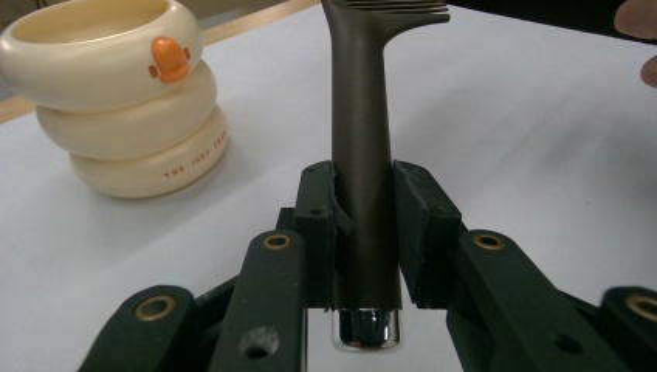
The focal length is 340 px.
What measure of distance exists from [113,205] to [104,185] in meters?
0.017

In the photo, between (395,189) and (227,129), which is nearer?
(395,189)

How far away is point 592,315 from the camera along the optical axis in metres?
0.061

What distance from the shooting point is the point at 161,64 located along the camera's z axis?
170 mm

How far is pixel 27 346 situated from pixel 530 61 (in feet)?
1.444

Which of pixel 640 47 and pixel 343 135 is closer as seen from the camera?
pixel 343 135

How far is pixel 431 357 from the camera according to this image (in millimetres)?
148

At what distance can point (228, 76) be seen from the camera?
1.125ft

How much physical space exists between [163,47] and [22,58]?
0.063m

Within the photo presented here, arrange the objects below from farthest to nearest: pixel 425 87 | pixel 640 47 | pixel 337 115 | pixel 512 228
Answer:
pixel 640 47, pixel 425 87, pixel 512 228, pixel 337 115

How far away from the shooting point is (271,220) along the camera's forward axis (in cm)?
20.6

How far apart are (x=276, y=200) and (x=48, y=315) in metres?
0.130

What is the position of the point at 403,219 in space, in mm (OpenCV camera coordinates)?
(19, 8, 84)

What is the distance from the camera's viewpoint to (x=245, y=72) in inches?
13.72

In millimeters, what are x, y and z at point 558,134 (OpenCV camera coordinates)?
(176, -40, 256)

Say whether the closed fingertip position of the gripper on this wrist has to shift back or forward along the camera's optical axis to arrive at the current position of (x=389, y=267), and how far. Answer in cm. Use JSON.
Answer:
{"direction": "back", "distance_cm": 2.7}

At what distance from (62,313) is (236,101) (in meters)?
0.204

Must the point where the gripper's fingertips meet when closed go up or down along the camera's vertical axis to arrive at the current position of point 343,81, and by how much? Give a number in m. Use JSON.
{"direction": "up", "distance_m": 0.033}

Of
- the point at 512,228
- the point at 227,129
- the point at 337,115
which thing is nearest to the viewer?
the point at 337,115

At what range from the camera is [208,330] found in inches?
2.52

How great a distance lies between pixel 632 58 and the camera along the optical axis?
332 millimetres

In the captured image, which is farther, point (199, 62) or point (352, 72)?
point (199, 62)

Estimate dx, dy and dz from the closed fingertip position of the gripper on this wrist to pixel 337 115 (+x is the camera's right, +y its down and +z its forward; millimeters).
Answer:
(-7, -22, -15)

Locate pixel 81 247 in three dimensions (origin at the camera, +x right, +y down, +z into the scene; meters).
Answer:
(-0.146, 0.036, 0.197)

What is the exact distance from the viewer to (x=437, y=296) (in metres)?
0.079

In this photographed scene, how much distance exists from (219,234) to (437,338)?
13.0 centimetres

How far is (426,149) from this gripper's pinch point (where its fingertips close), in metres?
0.153
